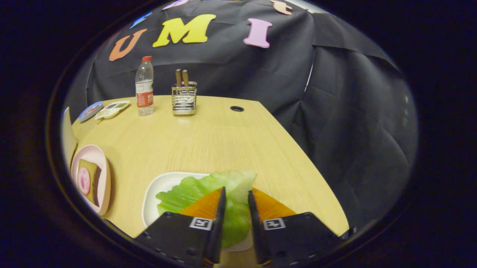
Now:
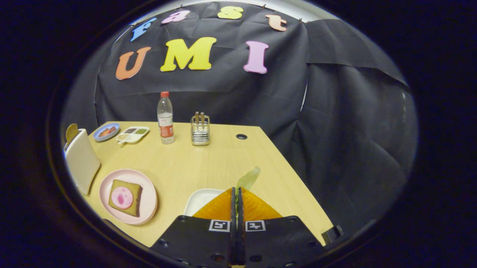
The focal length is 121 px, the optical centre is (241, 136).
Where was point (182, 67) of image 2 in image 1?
[175, 41]
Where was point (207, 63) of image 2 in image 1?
[203, 36]
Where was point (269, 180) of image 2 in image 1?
[274, 163]
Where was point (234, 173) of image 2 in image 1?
[223, 150]
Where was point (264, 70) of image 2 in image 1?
[267, 45]
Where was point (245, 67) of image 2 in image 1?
[245, 40]
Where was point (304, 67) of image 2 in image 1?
[309, 48]
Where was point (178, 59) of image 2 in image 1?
[172, 35]
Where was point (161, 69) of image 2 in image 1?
[154, 45]
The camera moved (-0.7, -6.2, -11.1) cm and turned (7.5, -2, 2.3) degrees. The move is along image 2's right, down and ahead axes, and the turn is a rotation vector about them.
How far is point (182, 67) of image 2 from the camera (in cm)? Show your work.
In image 1: (175, 41)
Lens distortion: too large to triangulate
Depth by eye ≈ 59.2 cm
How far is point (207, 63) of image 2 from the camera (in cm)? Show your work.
In image 1: (203, 36)
Lens distortion: too large to triangulate
Depth by eye ≈ 62.9 cm
